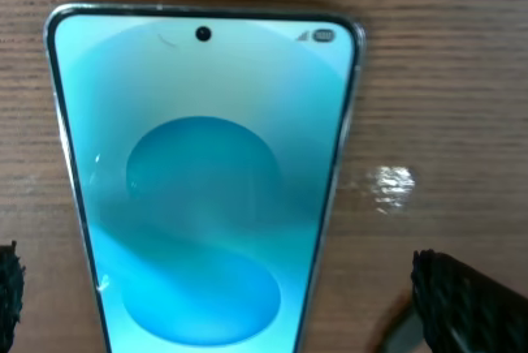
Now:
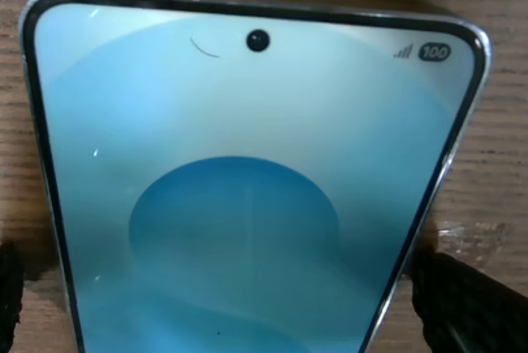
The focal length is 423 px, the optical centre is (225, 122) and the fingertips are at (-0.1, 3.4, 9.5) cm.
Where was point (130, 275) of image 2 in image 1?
[130, 215]
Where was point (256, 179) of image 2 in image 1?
[212, 132]
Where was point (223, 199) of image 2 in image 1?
[189, 149]
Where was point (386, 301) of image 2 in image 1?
[324, 227]
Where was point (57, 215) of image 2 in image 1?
[74, 173]
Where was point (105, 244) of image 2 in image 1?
[110, 192]
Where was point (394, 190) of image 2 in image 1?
[311, 137]
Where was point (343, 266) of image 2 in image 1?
[285, 197]
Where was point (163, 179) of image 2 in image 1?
[146, 136]
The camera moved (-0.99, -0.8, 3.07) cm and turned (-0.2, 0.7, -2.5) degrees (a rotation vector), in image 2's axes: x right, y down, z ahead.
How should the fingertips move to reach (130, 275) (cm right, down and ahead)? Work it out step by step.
In image 1: (130, 215)
Lens distortion: small
With the camera's turn undone = (130, 215) rotated by (0.2, -0.7, 2.5) degrees = (121, 209)
Shift in y = 209 - 275 = -66 px
Pixels from centre = 209 - 122 = 87 px
Depth = (focal length * move down - pixels from centre * move ahead) / shift = (423 * (-0.8) - 87 * 3.07) / (-66) = (-338.4 - 267.09) / (-66) = -605.49 / (-66) = 9.2 cm
Right of the camera = (x - centre x) * depth / focal length = (130 - 225) * 9.2 / 423 = -2.1 cm
Down from the camera = (y - centre y) * depth / focal length = (275 - 122) * 9.2 / 423 = 3.3 cm
From the fingertips = (right, down, depth) - fingertips = (-2.1, 3.3, 9.2) - (-0.1, 3.4, 9.5) = (-2.0, -0.1, -0.3) cm
Between the fingers? yes
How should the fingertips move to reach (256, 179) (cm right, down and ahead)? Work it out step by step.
In image 1: (212, 132)
Lens distortion: small
With the camera's turn undone = (212, 132) rotated by (0.2, -0.7, 2.5) degrees = (206, 130)
Shift in x = 206 - 256 = -50 px
Pixels from centre = 206 - 225 = -19 px
Depth = (focal length * move right - pixels from centre * move ahead) / shift = (423 * (-0.99) - (-19) * 3.07) / (-50) = (-418.77 - (-58.33)) / (-50) = -360.44 / (-50) = 7.2 cm
Right of the camera = (x - centre x) * depth / focal length = (256 - 225) * 7.2 / 423 = 0.5 cm
Down from the camera = (y - centre y) * depth / focal length = (179 - 122) * 7.2 / 423 = 1.0 cm
From the fingertips = (right, down, depth) - fingertips = (0.5, 1.0, 7.2) - (-0.1, 3.4, 9.5) = (0.6, -2.4, -2.3) cm
Between the fingers? no
